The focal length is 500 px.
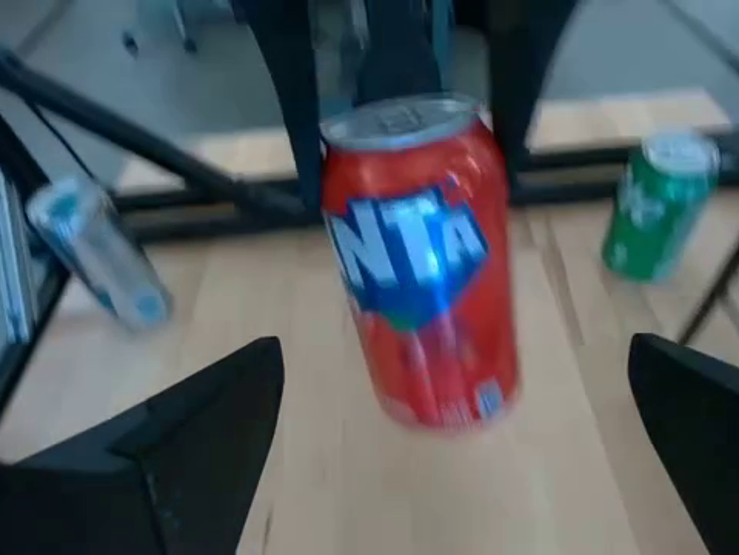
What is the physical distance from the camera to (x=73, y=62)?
103.28 inches

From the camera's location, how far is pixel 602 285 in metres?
0.436

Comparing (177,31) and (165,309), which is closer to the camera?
(165,309)

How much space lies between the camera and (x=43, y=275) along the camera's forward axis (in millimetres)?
528

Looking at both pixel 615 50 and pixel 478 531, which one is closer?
pixel 478 531

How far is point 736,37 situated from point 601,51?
648mm

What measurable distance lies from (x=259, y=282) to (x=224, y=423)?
42.1 cm

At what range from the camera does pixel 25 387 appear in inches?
17.65

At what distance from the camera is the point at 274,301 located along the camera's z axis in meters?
0.474

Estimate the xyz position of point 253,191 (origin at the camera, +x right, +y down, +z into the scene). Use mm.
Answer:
(-114, -84, 502)

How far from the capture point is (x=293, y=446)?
37.8 cm

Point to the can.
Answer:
[414, 262]

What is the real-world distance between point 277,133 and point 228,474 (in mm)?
607

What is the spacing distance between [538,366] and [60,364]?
1.359 feet

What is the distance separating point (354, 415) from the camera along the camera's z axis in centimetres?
38.8

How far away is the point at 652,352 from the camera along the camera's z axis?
9.3cm

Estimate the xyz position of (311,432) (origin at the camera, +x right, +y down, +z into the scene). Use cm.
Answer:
(-4.3, 11.8, 38.4)

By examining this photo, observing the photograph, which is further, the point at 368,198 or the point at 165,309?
the point at 165,309
